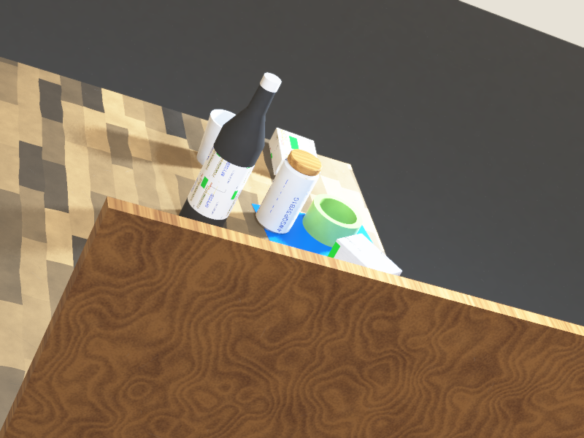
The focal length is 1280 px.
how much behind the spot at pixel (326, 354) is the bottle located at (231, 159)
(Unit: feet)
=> 2.0 feet
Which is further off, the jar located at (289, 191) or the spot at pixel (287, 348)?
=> the jar located at (289, 191)
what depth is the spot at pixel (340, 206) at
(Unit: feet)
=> 7.8 feet
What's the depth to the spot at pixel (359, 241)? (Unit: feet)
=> 6.5 feet
